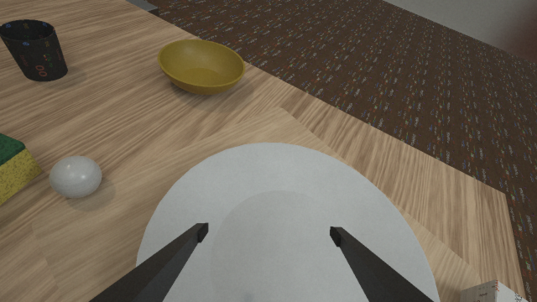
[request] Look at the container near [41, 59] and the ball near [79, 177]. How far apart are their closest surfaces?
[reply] About 0.150 metres.
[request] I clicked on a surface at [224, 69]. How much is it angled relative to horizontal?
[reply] About 40 degrees.
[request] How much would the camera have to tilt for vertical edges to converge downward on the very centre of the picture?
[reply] About 43 degrees.
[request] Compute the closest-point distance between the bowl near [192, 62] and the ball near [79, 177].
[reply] About 0.133 metres.
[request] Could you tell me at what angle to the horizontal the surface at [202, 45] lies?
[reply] About 66 degrees.
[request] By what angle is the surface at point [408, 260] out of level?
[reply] About 20 degrees.
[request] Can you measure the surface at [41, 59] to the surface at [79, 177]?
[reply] About 0.180 metres.
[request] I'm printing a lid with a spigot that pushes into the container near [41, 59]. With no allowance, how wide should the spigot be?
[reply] About 0.046 metres.
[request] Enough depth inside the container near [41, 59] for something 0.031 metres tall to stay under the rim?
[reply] Yes.
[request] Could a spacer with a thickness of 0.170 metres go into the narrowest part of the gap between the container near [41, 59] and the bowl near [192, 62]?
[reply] No.
